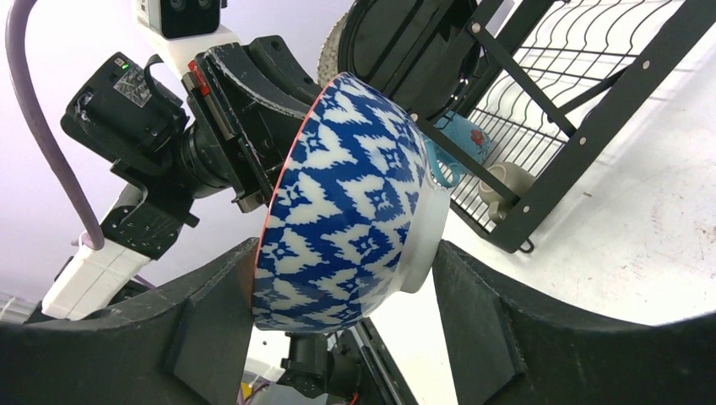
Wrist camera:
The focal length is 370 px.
Input: For this image, determine the depth of the patterned bowl @ [356, 215]. Give it in mm. A rough figure will do. Say it as you would aloud.
Output: one hundred thirteen millimetres
Input: How far must I translate sideways so my jaws align with the patterned bowl @ [356, 215]? Give it in mm. A rough figure will do. Say it as you would aloud.
Output: right: three millimetres
